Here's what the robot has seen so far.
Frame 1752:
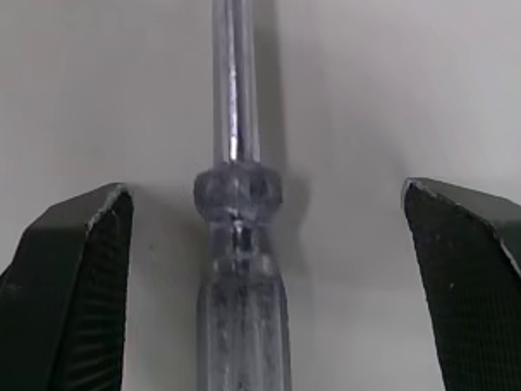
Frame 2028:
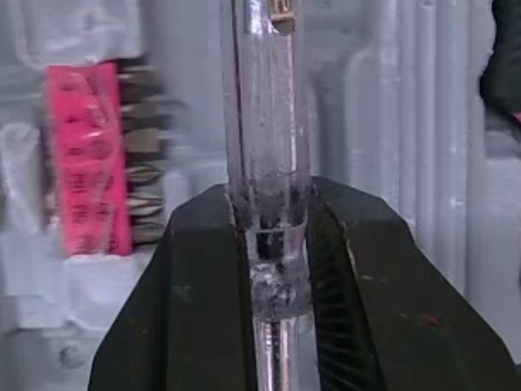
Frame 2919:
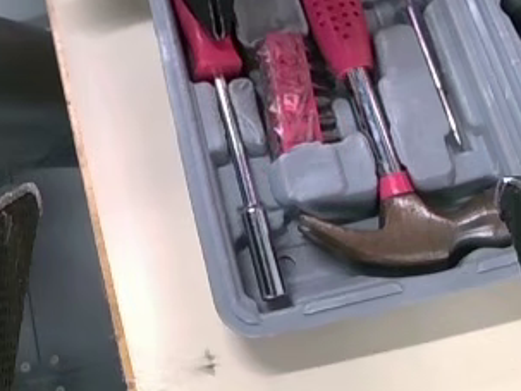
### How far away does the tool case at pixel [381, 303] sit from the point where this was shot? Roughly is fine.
237 mm

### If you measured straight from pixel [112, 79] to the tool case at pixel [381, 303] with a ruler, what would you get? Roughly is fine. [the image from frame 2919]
141 mm

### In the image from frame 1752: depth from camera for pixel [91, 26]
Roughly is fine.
104 mm

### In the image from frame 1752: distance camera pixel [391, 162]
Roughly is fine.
106 mm

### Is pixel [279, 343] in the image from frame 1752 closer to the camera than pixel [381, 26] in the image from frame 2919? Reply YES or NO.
YES

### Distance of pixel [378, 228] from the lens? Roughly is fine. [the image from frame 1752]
105 mm

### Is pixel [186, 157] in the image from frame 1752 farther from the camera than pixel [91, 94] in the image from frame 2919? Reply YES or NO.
NO

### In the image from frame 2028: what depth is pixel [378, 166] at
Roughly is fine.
156 mm

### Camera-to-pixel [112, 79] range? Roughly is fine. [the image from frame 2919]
281 mm

